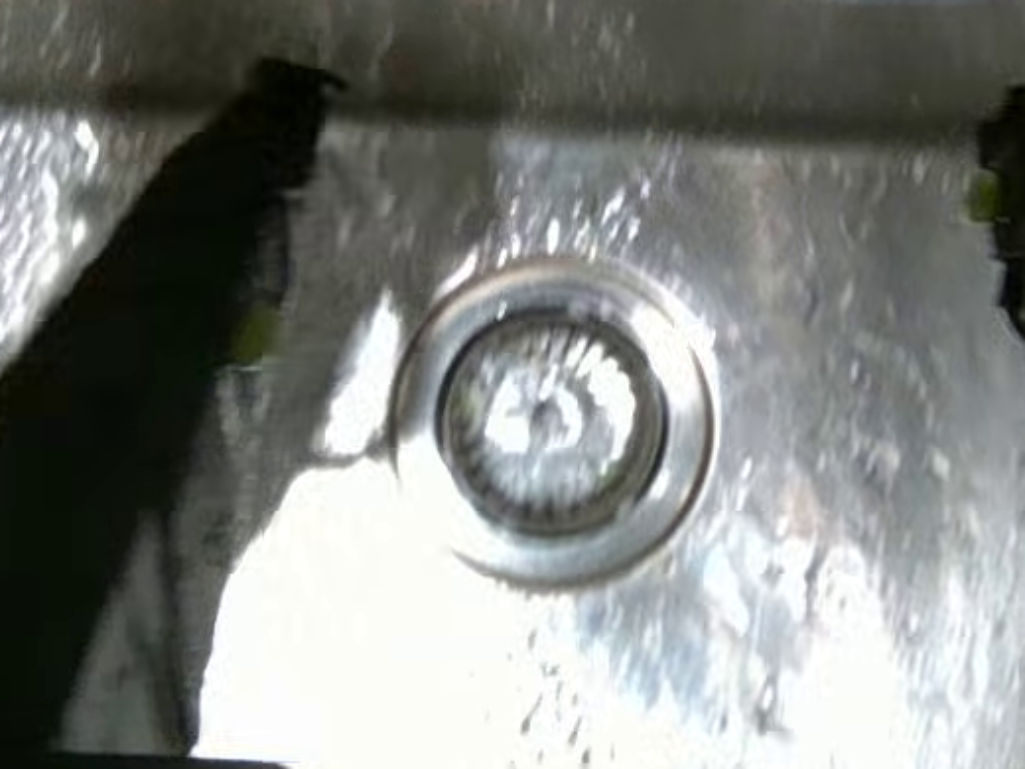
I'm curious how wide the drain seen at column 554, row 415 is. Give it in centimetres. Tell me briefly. About 11.4 cm, judging by the image.
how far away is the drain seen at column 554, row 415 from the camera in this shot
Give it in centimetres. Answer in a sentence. Its depth is about 45.6 cm.
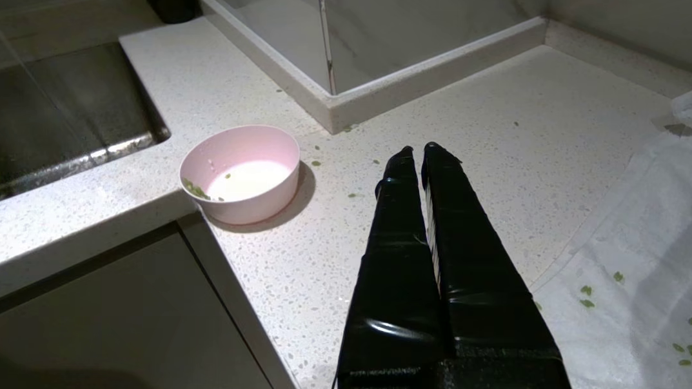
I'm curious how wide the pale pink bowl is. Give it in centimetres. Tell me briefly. About 12.3 cm, judging by the image.
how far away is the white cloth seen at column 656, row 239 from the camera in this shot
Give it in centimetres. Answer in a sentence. Its depth is about 39.0 cm.
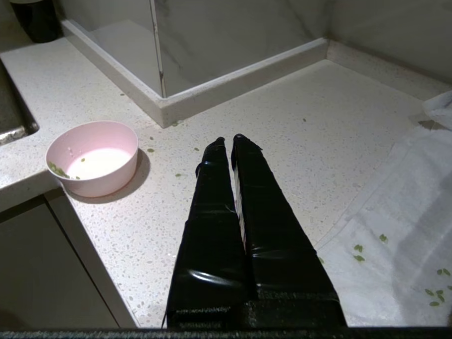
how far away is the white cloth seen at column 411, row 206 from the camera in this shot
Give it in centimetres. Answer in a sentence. Its depth is about 39.1 cm.
